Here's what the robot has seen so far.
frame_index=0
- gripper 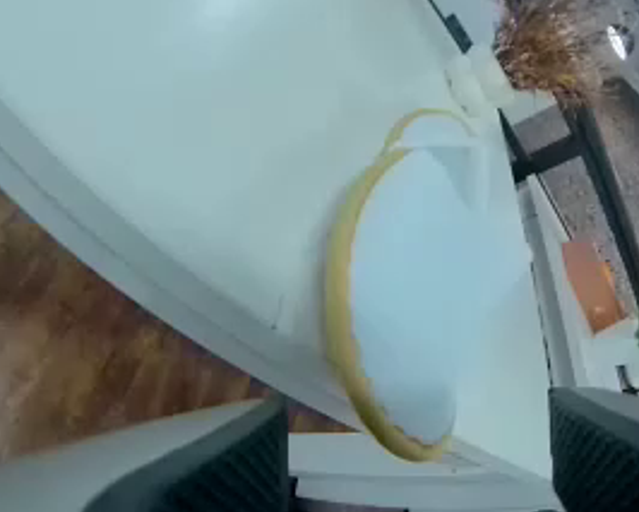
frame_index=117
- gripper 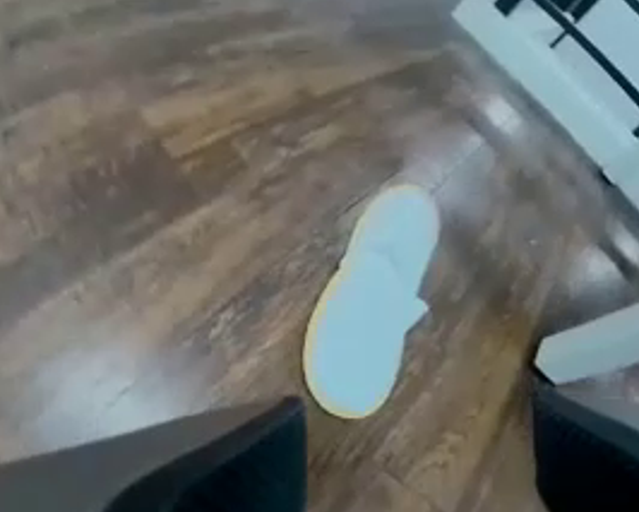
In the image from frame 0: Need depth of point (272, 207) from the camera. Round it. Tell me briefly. Roughly 0.16 meters.
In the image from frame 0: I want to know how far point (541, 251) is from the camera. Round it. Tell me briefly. Maybe 0.74 meters.
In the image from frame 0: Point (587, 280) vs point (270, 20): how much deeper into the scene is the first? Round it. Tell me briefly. Estimated 0.51 meters.
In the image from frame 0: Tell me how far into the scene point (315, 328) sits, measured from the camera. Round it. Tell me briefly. 0.16 meters or so.
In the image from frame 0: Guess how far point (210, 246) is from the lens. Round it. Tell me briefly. About 0.14 meters.
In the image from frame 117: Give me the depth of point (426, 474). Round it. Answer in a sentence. I'd estimate 0.37 meters.
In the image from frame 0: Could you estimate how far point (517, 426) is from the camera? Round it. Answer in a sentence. That's 0.26 meters.
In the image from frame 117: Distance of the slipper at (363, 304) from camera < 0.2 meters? no
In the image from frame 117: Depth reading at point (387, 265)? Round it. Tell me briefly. Looks like 0.46 meters.
